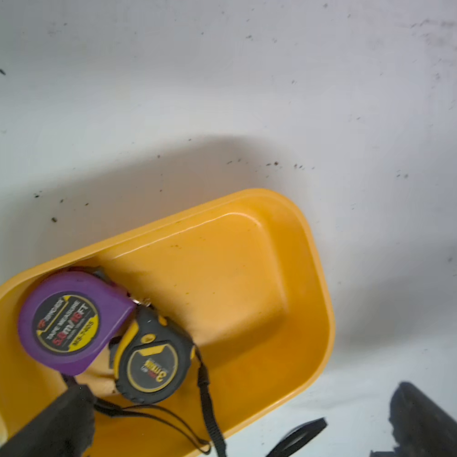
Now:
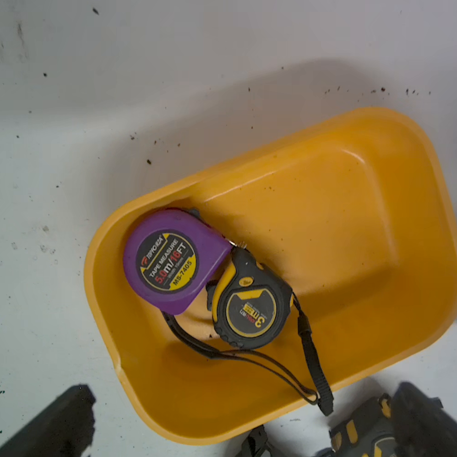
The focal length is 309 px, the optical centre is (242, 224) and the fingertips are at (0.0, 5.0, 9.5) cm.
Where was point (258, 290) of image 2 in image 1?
[160, 345]
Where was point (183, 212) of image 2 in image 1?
[87, 273]
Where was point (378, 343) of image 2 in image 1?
[269, 386]
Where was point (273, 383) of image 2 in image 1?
[173, 434]
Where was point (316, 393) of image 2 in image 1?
[210, 442]
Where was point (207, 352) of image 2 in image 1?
[107, 411]
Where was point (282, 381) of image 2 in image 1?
[179, 433]
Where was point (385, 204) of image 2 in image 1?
[278, 260]
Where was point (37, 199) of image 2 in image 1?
out of view
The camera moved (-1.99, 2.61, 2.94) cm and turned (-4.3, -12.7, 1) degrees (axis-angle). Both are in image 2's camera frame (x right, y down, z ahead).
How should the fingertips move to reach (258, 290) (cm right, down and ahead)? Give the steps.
Match in image 1: (160, 345)
Lens distortion: small, but non-square pixels can throw off triangulation
Estimated depth ≈ 23.1 cm
Right of the camera ≈ 1.2 cm
Down from the camera ≈ 4.6 cm
Offset = (right, down, depth) − fingertips = (1.2, 4.6, 23.1) − (0.0, 5.0, 9.5) = (1.2, -0.4, 13.6) cm
Between the fingers? no
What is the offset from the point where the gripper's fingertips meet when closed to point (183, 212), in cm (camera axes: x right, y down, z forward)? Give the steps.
Match in image 1: (87, 273)
Lens distortion: small, but non-square pixels can throw off triangulation
Estimated depth ≈ 22.4 cm
Right of the camera = (x − centre x) × depth / focal length = (183 − 242) × 22.4 / 309 = -4.3 cm
Down from the camera = (y − centre y) × depth / focal length = (212 − 224) × 22.4 / 309 = -0.9 cm
Offset = (right, down, depth) − fingertips = (-4.3, -0.9, 22.4) − (0.0, 5.0, 9.5) = (-4.3, -5.9, 12.9) cm
Between the fingers? no
